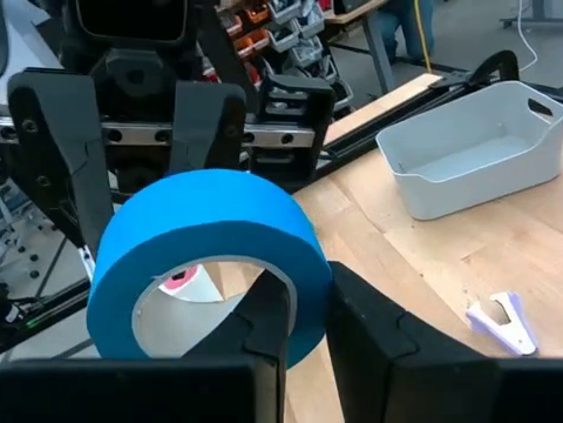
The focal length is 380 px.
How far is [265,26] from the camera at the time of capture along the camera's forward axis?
2.075 metres

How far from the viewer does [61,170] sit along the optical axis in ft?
0.488

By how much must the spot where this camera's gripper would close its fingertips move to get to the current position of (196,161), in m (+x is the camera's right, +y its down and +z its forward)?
(-0.039, -0.038, 0.034)

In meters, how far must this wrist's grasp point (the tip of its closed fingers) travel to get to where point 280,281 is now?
0.019

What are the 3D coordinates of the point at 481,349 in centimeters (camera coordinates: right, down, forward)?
(17.8, 12.3, 34.2)

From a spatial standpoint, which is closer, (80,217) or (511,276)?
(80,217)

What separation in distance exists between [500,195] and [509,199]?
11mm

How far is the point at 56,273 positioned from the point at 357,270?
3102mm

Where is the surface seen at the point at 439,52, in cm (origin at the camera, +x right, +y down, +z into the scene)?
(127.5, -128.8, 312.0)

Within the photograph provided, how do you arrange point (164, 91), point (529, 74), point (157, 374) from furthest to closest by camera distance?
point (529, 74) → point (164, 91) → point (157, 374)

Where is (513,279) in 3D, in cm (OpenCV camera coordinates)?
(22.9, 6.7, 38.3)

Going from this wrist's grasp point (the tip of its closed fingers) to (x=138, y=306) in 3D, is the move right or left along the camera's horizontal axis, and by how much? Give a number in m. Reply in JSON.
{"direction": "left", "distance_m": 0.040}

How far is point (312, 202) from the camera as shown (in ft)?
2.115

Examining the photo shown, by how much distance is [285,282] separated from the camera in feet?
0.301

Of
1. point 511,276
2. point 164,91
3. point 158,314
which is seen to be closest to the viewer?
point 158,314

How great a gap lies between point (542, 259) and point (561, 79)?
225.4cm

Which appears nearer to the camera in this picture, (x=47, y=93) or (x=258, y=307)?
(x=258, y=307)

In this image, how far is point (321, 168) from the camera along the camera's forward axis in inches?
26.93

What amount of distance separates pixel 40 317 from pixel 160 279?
77.3 cm

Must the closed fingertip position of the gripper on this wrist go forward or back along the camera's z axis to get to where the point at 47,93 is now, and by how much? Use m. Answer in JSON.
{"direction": "forward", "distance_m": 0.023}

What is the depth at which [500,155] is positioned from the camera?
20.76 inches

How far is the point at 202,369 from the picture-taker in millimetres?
34

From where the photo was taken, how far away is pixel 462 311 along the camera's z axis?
37.9 centimetres

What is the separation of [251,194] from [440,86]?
0.725 meters

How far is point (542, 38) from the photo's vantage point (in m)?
2.549

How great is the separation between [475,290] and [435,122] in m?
0.256

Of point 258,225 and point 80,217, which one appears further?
point 80,217
